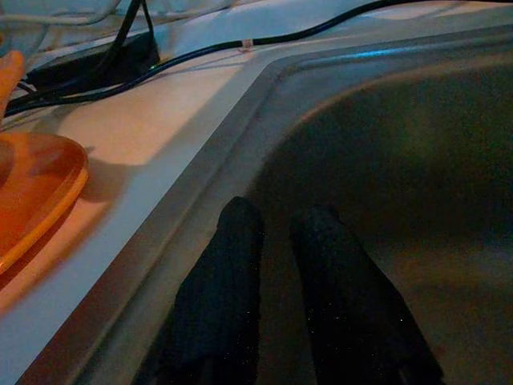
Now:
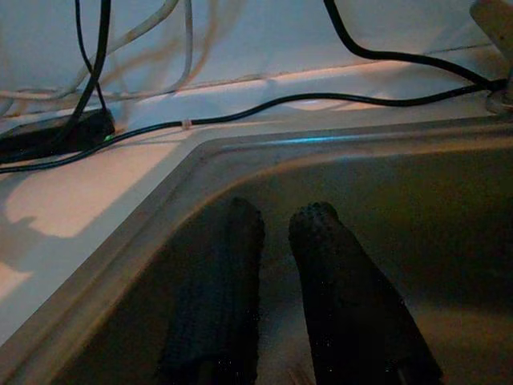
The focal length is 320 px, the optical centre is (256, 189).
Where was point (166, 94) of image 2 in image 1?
[219, 11]
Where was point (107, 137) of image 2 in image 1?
[152, 66]
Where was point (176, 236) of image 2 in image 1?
[272, 160]
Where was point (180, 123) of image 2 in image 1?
[239, 44]
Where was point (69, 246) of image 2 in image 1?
[142, 174]
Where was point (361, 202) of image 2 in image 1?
[486, 124]
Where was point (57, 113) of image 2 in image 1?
[95, 42]
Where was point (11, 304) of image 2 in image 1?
[91, 237]
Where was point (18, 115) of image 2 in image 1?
[52, 48]
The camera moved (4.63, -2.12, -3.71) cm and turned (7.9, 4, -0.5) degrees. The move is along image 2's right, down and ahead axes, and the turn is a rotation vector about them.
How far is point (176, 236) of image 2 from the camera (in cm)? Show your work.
Match in image 1: (272, 160)
Lens distortion: small
Without the rotation = (272, 160) rotated by (-7.9, -4, 0.5) degrees = (250, 204)
Disparity in x = 250 - 176 = 74 px
Pixels from centre = 250 - 256 = -6 px
Depth = (focal length × move right - pixels from centre × move ahead) / disparity = (320 × 4.63 - (-6) × (-3.71)) / 74 = (1481.6 - 22.26) / 74 = 1459.34 / 74 = 19.7 cm
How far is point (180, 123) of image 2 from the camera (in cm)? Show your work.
Match in image 1: (239, 44)
Lens distortion: small
Without the rotation = (239, 44) rotated by (-7.9, -4, 0.5) degrees = (219, 93)
Disparity in x = 219 - 180 = 39 px
Pixels from centre = 219 - 256 = -37 px
Depth = (focal length × move right - pixels from centre × move ahead) / disparity = (320 × 4.63 - (-37) × (-3.71)) / 39 = (1481.6 - 137.27) / 39 = 1344.33 / 39 = 34.5 cm
